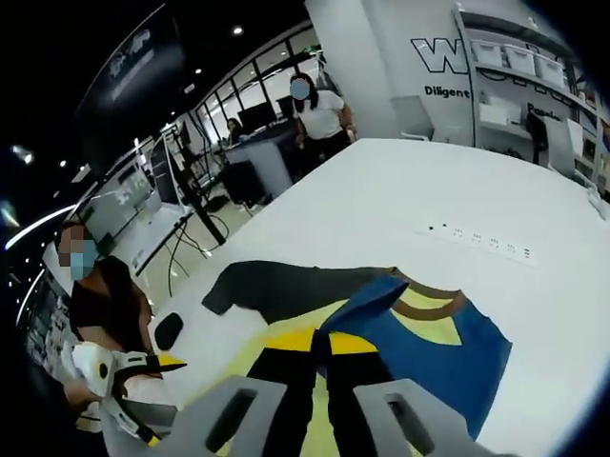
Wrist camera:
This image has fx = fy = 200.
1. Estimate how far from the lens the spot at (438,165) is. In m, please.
0.543 m
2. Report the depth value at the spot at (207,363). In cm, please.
27.0 cm
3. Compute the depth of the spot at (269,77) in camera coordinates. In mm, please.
2982 mm
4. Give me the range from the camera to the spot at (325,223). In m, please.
0.475 m
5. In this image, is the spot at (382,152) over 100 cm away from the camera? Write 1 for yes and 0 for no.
0
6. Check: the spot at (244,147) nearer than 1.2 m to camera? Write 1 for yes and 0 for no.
0
